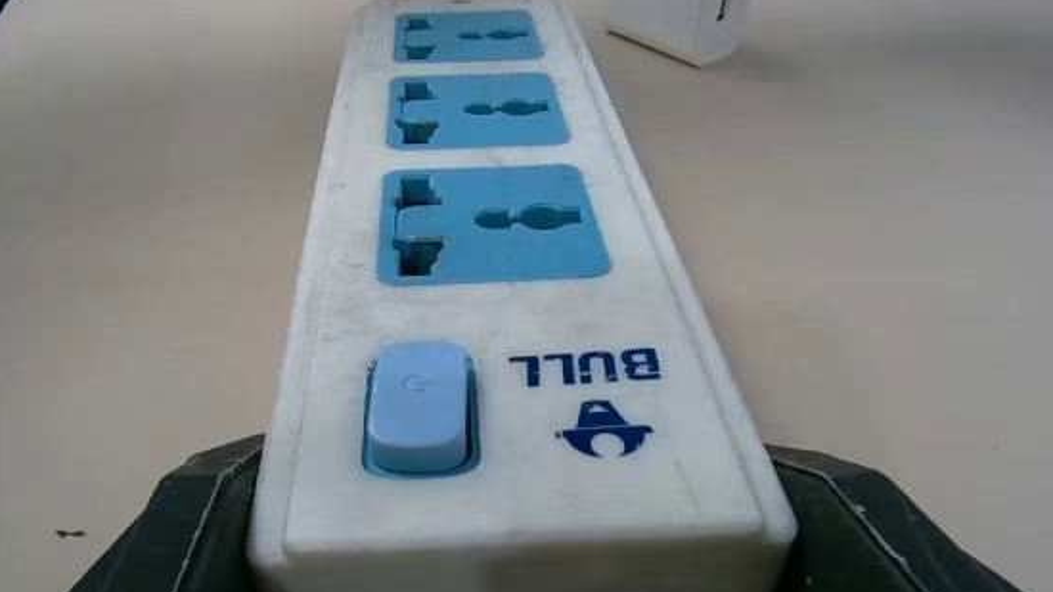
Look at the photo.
Operator: Before I do anything, I need to know how wide the switch is. I need it in m. Just the number.
Robot: 0.010
Operator: In the actual world, the switch at x=420, y=380 is how far from the power strip at x=517, y=474? I need it in m. Just the number.
Robot: 0.015
